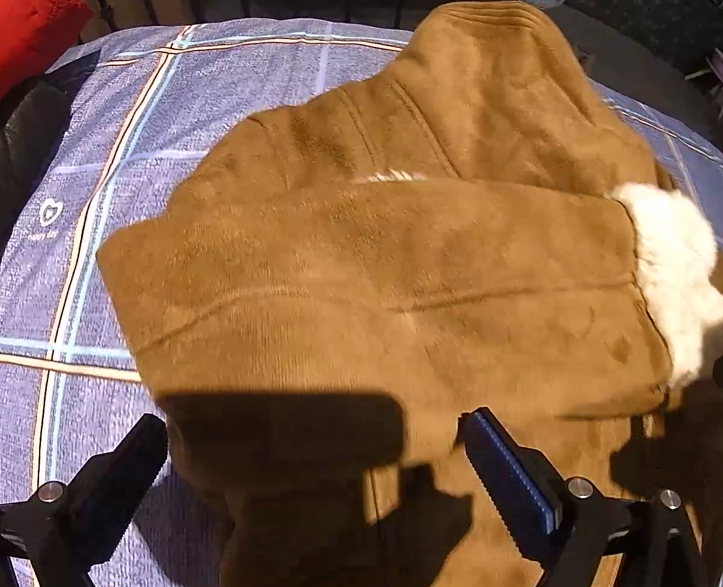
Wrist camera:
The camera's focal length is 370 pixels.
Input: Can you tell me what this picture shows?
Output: A brown suede-like jacket with a fluffy white cuff lies partly folded on blue plaid fabric, with dark gripper fingers at the bottom of the view.
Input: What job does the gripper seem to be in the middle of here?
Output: It seems to be folding a garment laid out on a flat surface.
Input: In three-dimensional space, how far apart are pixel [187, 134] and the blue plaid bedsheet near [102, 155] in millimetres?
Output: About 82 millimeters.
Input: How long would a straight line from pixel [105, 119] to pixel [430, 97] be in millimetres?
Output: That's roughly 285 millimeters.
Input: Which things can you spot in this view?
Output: I can see a brown jacket with white fleecy trim, a blue plaid cloth, dark gripper fingers and something red in a corner.
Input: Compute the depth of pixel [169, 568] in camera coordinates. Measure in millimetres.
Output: It's roughly 153 millimeters from the lens.
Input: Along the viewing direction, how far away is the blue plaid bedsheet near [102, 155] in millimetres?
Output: Around 244 millimeters.
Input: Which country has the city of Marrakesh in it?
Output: Morocco
